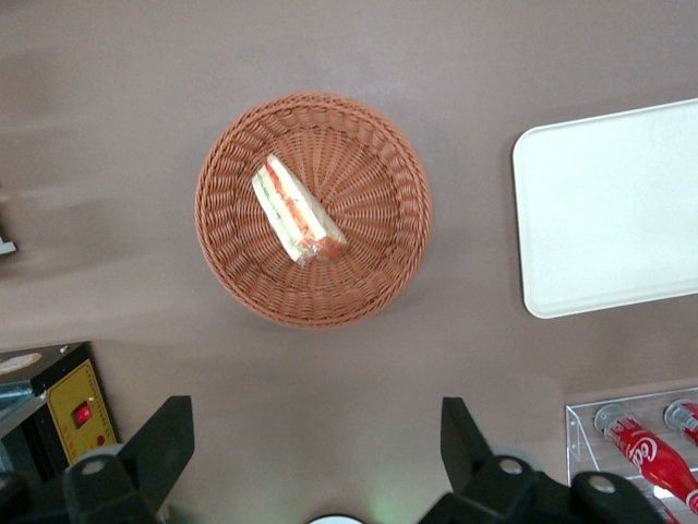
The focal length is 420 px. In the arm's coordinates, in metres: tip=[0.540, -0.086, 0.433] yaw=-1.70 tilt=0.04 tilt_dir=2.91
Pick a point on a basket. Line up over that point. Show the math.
Basket: at (376, 273)
Where the gripper would land: (341, 246)
Offset right in the image ~ 0.046 m
Offset up in the image ~ -0.042 m
Image right, in the arm's axes = (cos(yaw), sin(yaw)) = (cos(-1.70), sin(-1.70)) = (-0.129, -0.992)
Image up, in the arm's axes = (-sin(yaw), cos(yaw)) = (0.992, -0.129)
Move = offset right * image right + offset up * image up = 0.046 * (-0.129, -0.992) + (-0.042) * (0.992, -0.129) = (-0.048, -0.040) m
Goal = tip + move = (0.540, -0.086) + (-0.048, -0.040) = (0.492, -0.126) m
Length of the move = sqrt((-0.048)**2 + (-0.040)**2) = 0.062 m
Already lined up (within 0.02 m)? 0.062 >= 0.02, so no
